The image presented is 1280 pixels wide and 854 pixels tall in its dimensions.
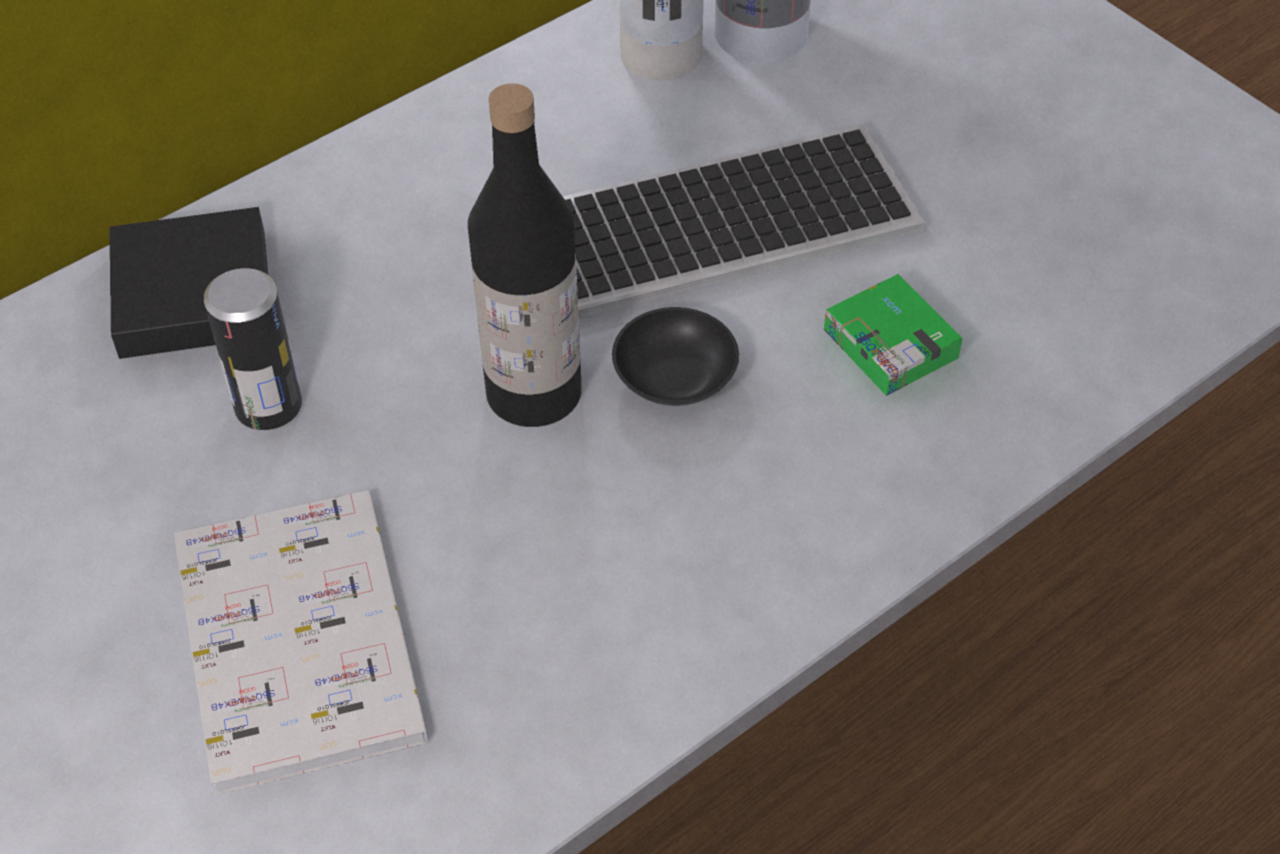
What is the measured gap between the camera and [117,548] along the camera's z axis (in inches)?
53.87

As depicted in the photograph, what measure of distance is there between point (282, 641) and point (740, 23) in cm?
72.9

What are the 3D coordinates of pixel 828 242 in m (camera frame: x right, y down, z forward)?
(0.157, -0.154, 1.543)

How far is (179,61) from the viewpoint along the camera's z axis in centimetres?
183.7

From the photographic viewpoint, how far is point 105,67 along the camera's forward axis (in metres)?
1.783

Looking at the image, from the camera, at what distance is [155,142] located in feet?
6.174

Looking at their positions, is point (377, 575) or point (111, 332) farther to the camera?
point (111, 332)

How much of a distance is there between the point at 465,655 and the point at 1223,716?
1.194 metres

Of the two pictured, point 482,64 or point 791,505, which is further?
point 482,64

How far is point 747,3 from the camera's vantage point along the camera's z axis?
5.444ft

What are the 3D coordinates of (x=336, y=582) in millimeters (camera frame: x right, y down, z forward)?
(-218, 112, 1328)

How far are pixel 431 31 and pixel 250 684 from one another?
0.978 meters

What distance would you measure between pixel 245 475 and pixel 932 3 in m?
0.808

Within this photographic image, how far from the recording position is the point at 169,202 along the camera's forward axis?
1945mm

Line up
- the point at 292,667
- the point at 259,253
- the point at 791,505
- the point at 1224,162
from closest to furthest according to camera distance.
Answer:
the point at 292,667 → the point at 791,505 → the point at 259,253 → the point at 1224,162

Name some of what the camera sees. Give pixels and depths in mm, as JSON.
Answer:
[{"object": "box", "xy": [176, 276], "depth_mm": 1499}]

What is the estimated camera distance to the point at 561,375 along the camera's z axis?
140.4 centimetres

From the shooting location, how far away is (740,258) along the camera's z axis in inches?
60.30
